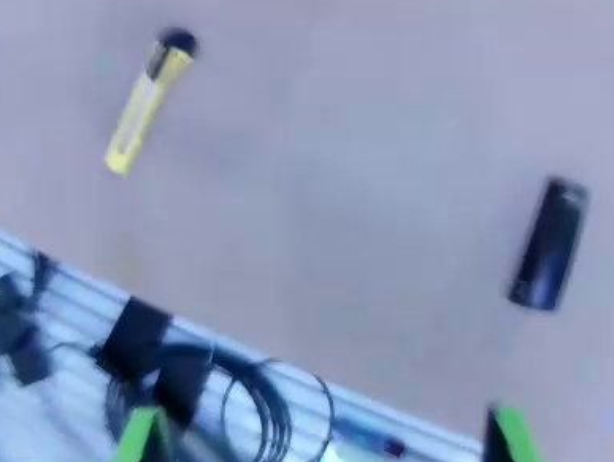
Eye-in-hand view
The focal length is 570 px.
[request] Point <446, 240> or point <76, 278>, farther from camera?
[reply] Between point <446, 240> and point <76, 278>, the one lying at greater depth is point <76, 278>.
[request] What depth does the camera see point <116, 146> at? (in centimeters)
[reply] The distance from the camera to point <116, 146> is 51.5 centimeters.
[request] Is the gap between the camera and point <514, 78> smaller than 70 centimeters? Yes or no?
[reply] Yes
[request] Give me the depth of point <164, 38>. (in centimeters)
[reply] Point <164, 38> has a depth from the camera of 49.9 centimeters.
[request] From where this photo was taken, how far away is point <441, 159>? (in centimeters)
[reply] The camera's distance to point <441, 159> comes out to 49.4 centimeters.
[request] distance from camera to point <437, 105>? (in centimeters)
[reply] The depth of point <437, 105> is 48.9 centimeters.
